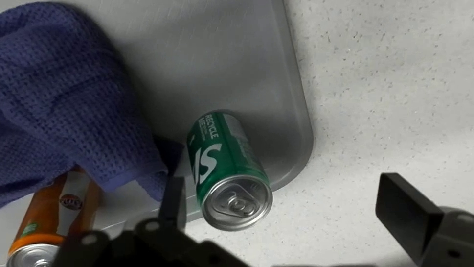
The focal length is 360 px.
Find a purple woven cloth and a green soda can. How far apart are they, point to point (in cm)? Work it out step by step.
Purple woven cloth: pixel (49, 115), depth ≈ 24.0 cm
Green soda can: pixel (234, 191), depth ≈ 26.0 cm
Difference across the image ≈ 13.6 cm
Depth difference = 26.0 - 24.0 = 2.0 cm
Distance = √(difference across the image² + depth difference²) = √(13.6² + 2.0²) = 13.7 cm
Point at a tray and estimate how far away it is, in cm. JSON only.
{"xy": [197, 29], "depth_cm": 29.7}
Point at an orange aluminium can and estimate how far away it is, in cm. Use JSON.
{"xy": [64, 203], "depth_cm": 29.8}
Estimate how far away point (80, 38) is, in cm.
26.2
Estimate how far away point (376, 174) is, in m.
0.412
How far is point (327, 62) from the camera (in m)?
0.331
